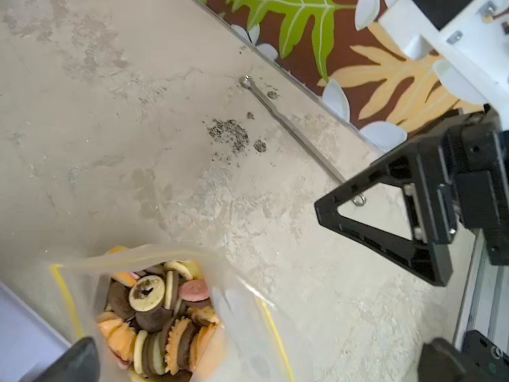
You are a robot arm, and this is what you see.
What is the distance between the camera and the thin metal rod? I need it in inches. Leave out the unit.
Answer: 20.0
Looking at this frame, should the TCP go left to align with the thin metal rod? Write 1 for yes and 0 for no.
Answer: 1
